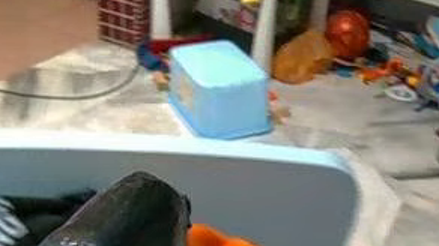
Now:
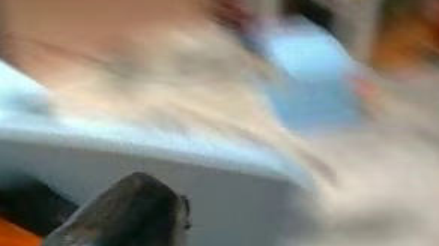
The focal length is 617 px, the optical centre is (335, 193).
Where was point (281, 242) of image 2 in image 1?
[336, 229]
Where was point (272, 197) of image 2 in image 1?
[330, 187]
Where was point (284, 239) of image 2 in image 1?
[339, 226]
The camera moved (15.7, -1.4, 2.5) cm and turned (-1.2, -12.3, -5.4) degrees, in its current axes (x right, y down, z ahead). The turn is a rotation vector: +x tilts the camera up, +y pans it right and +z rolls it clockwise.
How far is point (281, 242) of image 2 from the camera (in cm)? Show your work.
Same point in image 1: (336, 229)
Lens distortion: small
With the camera's turn undone = (336, 229) rotated by (1.2, 12.3, 5.4) degrees = (467, 223)
Parallax in x = 467 - 281 = 186 px
Pixels from centre = 467 - 335 = 132 px
Depth = (focal length * move right - pixels from centre * move ahead) / parallax = (617 * 15.7 - 132 * 2.5) / 186 = (9686.9 - 330) / 186 = 9356.9 / 186 = 50.3 cm
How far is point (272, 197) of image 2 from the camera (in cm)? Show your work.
Same point in image 1: (330, 187)
Lens distortion: small
With the camera's turn undone = (330, 187) rotated by (1.2, 12.3, 5.4) degrees = (465, 180)
Parallax in x = 465 - 272 = 193 px
Pixels from centre = 465 - 335 = 130 px
Depth = (focal length * move right - pixels from centre * move ahead) / parallax = (617 * 15.7 - 130 * 2.5) / 193 = (9686.9 - 325) / 193 = 9361.9 / 193 = 48.5 cm
